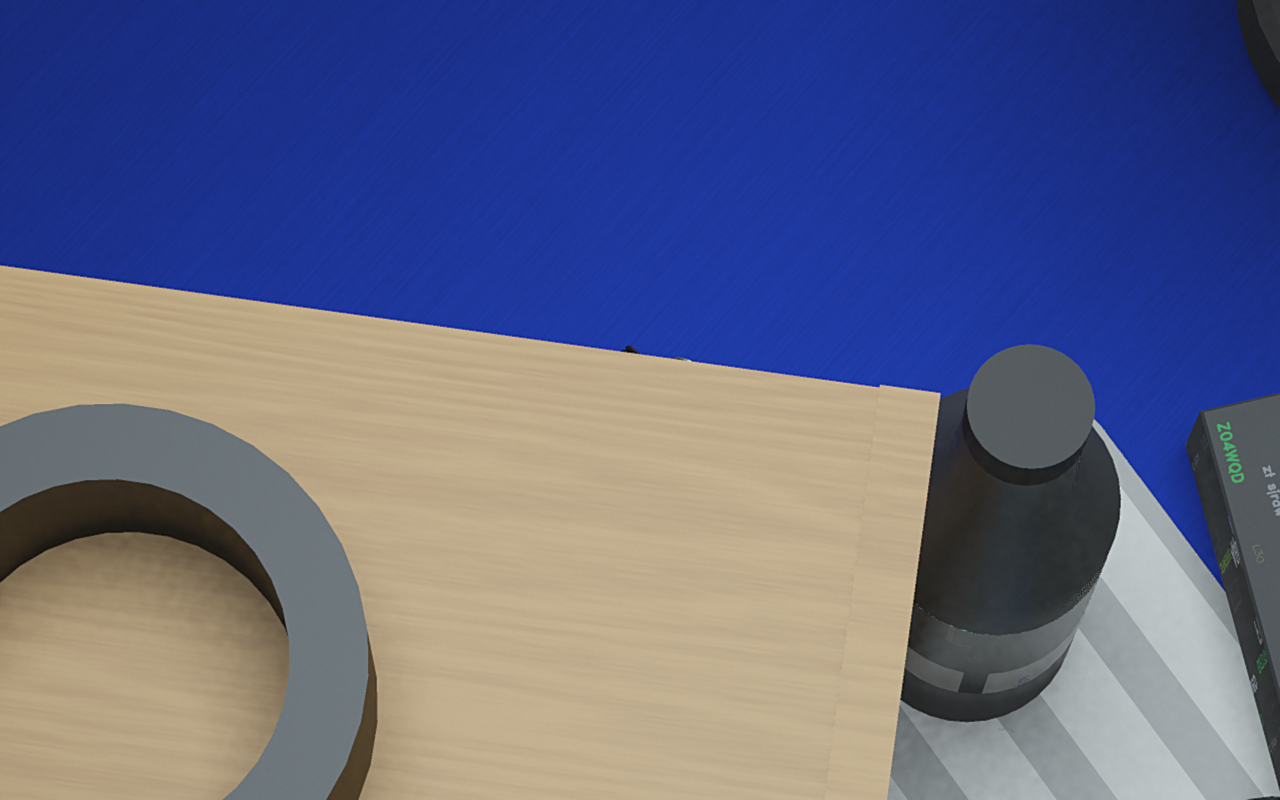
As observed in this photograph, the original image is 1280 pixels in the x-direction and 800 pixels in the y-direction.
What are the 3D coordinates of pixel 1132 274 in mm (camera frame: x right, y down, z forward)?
(138, -35, 1493)

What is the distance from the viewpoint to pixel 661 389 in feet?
3.758

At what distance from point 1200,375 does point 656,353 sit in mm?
152

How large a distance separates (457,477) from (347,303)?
35.5 cm

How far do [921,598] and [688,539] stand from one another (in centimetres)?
21.4

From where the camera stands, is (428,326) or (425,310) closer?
(428,326)

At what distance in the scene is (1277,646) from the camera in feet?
4.680

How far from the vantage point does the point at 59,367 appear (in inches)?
45.10

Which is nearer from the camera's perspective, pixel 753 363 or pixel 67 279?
pixel 67 279

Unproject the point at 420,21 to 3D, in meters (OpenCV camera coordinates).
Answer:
(-0.062, -0.107, 1.511)

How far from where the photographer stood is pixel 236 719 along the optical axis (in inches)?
44.35

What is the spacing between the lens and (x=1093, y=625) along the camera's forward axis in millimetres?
1468

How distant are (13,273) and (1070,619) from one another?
33.9cm

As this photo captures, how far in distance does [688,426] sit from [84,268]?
38.8 centimetres

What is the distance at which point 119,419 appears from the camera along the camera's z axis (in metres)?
1.093

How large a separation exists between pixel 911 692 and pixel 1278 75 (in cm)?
20.4

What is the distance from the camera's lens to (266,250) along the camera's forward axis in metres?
1.493

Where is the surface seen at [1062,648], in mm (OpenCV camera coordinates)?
(112, 66, 1412)

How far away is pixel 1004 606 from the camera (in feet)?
4.341

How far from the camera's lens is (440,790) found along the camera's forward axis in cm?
112.3
